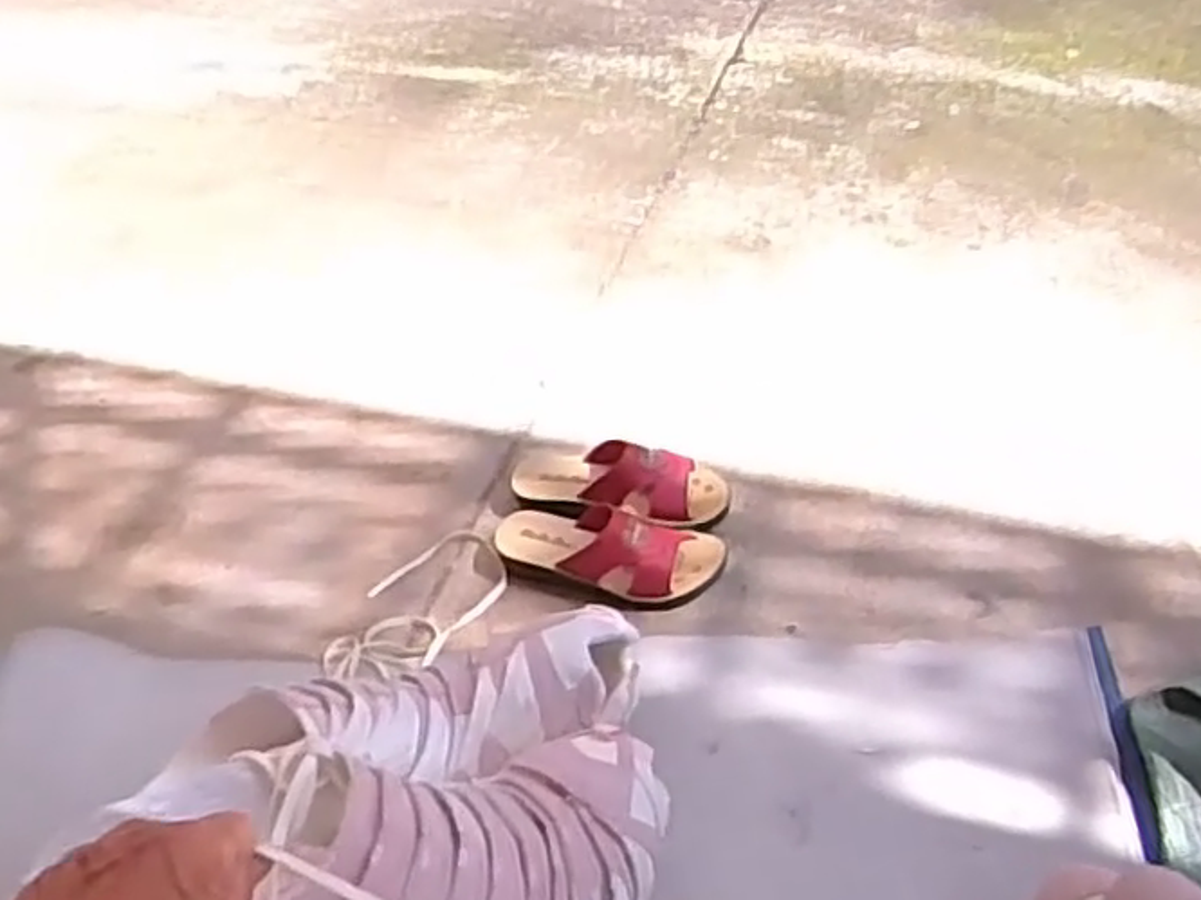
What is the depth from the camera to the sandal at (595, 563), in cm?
113.4
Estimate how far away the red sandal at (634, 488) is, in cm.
120.9
